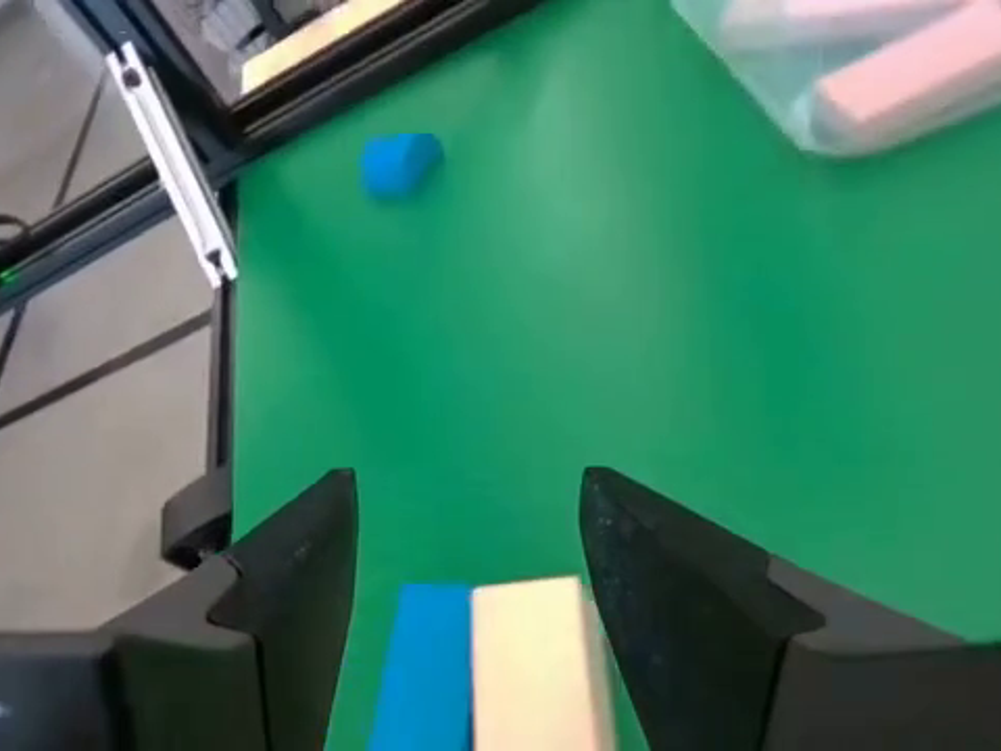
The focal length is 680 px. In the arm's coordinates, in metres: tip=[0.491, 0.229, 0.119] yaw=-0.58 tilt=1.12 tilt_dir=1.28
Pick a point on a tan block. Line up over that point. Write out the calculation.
Tan block: at (534, 658)
Spot straight below the gripper: (638, 667)
Error right in the picture ≈ -0.017 m
Error up in the picture ≈ -0.003 m
Picture right, in the arm's axes = (cos(yaw), sin(yaw)) = (cos(-0.58), sin(-0.58)) = (0.836, -0.548)
Picture up, in the arm's axes = (-sin(yaw), cos(yaw)) = (0.548, 0.836)
Move = error right × picture right + error up × picture up = -0.017 × (0.836, -0.548) + (-0.003) × (0.548, 0.836) = (-0.016, 0.007) m
New position = tip + move = (0.491, 0.229) + (-0.016, 0.007) = (0.475, 0.236) m
Length of the move = √((-0.016)² + 0.007²) = 0.017 m
Already lined up (within 0.02 m)? 0.017 < 0.02, so yes
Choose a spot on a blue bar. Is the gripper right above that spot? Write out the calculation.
Blue bar: at (430, 668)
Spot straight below the gripper: (638, 667)
Error right in the picture ≈ -0.052 m
Error up in the picture ≈ 0.002 m
Picture right, in the arm's axes = (cos(yaw), sin(yaw)) = (cos(-0.58), sin(-0.58)) = (0.836, -0.548)
Picture up, in the arm's axes = (-sin(yaw), cos(yaw)) = (0.548, 0.836)
Move = error right × picture right + error up × picture up = -0.052 × (0.836, -0.548) + 0.002 × (0.548, 0.836) = (-0.042, 0.030) m
New position = tip + move = (0.491, 0.229) + (-0.042, 0.030) = (0.449, 0.259) m
Length of the move = √((-0.042)² + 0.030²) = 0.052 m
Lined up (within 0.02 m)? 0.052 ≥ 0.02, so no
